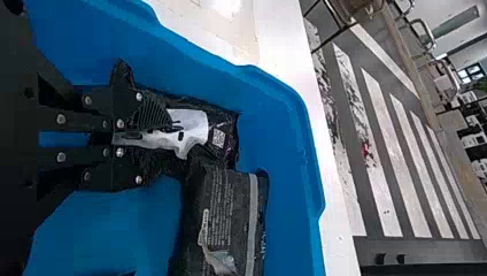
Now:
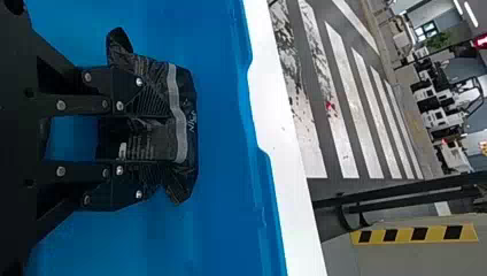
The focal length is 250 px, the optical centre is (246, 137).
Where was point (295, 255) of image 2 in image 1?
out of view
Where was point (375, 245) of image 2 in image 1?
out of view
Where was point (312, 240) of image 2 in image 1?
out of view
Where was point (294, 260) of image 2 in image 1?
out of view
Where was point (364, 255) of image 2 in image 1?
out of view
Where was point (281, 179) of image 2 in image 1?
out of view
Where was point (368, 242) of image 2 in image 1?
out of view
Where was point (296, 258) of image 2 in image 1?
out of view
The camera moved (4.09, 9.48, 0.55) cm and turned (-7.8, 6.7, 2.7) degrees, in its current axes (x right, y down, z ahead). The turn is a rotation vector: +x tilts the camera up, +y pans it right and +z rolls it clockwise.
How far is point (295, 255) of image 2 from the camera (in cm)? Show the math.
Match in image 1: out of view, so can't triangulate
Depth by eye ≈ 27.7 cm
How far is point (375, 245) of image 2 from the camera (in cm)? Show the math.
Match in image 1: out of view, so can't triangulate
Depth by eye ≈ 187.4 cm
